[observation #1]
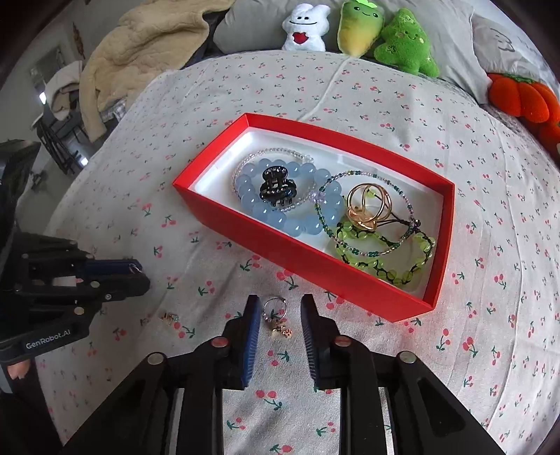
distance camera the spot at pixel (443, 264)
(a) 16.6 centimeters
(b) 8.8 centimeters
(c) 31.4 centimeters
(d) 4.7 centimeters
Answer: b
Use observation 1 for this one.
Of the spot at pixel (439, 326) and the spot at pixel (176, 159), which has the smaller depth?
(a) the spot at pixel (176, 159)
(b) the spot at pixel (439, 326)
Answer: b
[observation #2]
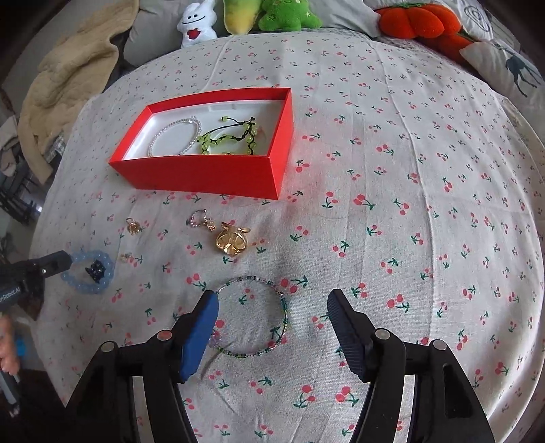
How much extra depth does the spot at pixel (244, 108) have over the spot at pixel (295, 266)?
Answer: 2.5 centimeters.
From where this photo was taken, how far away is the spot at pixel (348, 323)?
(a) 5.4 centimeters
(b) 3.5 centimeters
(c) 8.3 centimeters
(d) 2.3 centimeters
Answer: c
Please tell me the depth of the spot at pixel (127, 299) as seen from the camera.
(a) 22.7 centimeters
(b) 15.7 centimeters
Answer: b
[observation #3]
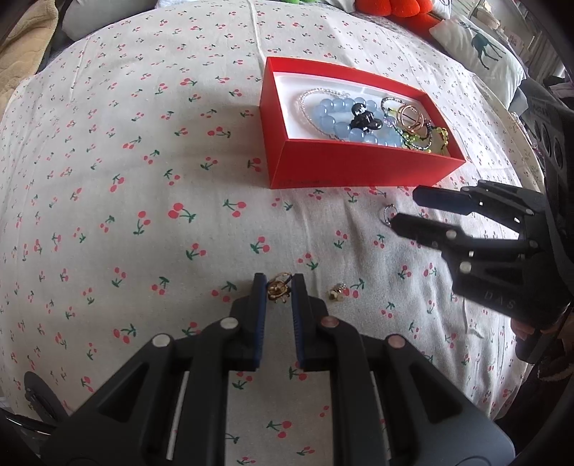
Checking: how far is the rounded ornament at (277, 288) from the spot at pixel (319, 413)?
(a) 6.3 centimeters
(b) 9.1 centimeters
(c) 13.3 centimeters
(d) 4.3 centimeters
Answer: b
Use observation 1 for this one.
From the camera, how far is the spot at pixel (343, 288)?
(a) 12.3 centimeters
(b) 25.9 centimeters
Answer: a
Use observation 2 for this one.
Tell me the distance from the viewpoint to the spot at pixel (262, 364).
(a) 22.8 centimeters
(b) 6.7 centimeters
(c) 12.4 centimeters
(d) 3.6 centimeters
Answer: c
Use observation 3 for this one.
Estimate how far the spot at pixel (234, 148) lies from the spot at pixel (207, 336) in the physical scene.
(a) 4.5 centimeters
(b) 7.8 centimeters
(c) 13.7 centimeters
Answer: c
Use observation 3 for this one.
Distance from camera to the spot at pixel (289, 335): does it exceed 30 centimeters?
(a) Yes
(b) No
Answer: b
